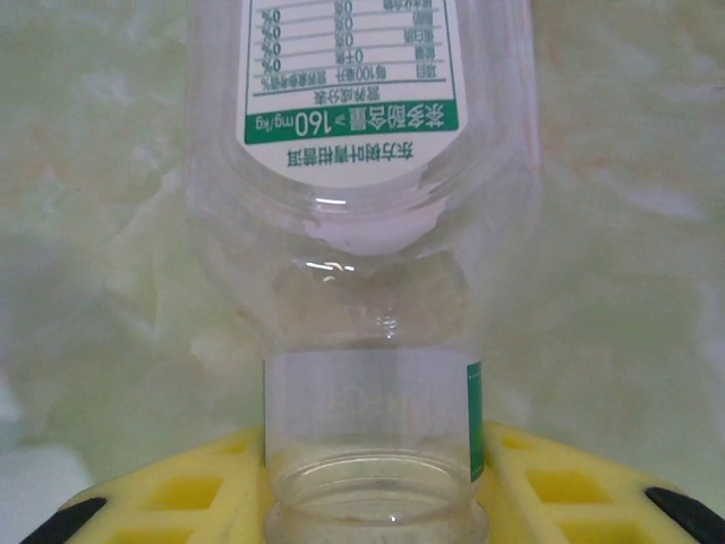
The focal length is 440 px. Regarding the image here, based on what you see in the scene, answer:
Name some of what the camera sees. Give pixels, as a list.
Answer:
- clear bottle (363,226)

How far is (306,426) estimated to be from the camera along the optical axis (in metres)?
0.07

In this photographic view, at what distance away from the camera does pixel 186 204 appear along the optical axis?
13.4cm

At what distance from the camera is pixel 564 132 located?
12.7cm

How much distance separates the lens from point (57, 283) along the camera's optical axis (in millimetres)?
136

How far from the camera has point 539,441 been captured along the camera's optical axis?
0.259 ft

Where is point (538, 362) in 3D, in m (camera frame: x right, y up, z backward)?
(0.047, -0.024, -0.120)

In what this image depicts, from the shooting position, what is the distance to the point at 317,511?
0.07 metres

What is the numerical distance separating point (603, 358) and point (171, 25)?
0.546 feet

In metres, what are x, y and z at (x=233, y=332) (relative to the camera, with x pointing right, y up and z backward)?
(-0.038, -0.017, -0.129)

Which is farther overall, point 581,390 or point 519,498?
point 581,390

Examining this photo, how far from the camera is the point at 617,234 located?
0.400 ft

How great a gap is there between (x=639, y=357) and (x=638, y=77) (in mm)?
80

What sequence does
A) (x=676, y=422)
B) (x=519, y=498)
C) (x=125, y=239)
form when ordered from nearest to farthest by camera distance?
(x=519, y=498) < (x=676, y=422) < (x=125, y=239)

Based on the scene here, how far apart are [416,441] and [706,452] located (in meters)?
0.09

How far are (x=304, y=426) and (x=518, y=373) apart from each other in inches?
2.81

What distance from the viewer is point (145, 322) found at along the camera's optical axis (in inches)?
5.18
